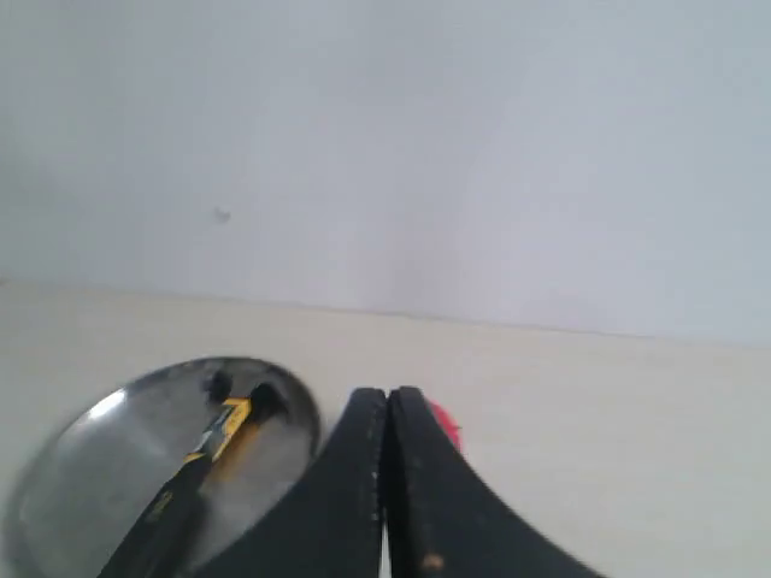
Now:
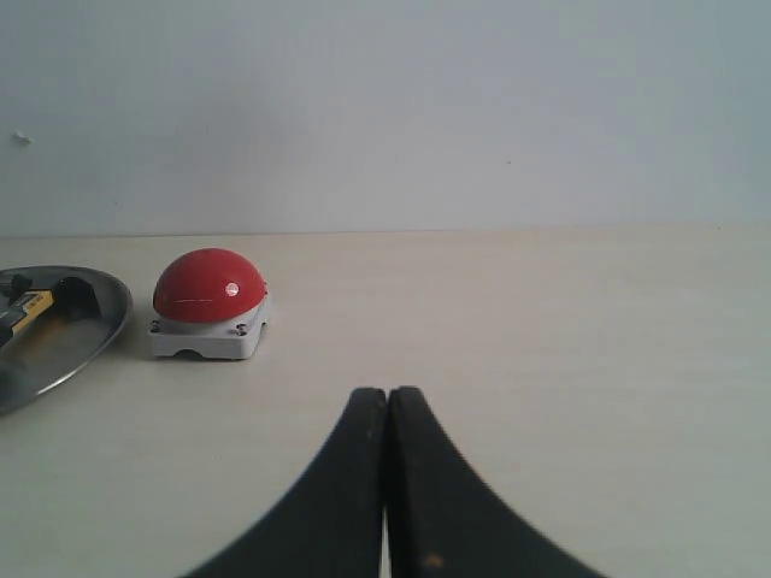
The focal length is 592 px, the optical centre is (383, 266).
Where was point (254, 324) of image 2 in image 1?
hidden
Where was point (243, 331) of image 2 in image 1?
hidden
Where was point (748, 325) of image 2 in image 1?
out of view
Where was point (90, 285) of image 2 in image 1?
[285, 399]
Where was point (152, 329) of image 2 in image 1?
hidden
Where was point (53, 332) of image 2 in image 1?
[251, 455]
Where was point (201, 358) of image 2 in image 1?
hidden
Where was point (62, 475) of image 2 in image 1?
out of view
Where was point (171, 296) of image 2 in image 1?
hidden
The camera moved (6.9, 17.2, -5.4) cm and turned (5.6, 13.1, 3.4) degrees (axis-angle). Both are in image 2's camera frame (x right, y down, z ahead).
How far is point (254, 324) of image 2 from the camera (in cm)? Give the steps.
Match in image 1: hidden, so can't triangulate
Depth ≈ 49.0 cm
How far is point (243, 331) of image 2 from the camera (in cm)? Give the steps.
Match in image 1: hidden, so can't triangulate
Depth ≈ 47.6 cm
